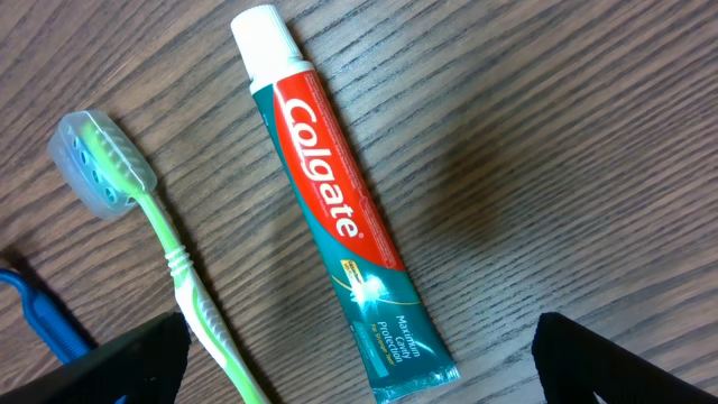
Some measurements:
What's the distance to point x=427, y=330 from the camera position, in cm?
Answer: Estimated at 13.3 centimetres.
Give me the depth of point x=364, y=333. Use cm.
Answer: 13.0 centimetres.
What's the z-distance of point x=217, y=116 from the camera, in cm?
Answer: Roughly 13.4 centimetres from the viewpoint.
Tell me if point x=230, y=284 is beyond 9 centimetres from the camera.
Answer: Yep.
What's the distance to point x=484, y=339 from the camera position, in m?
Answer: That's 0.139 metres.
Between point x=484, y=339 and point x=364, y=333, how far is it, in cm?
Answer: Just about 4.7 centimetres.
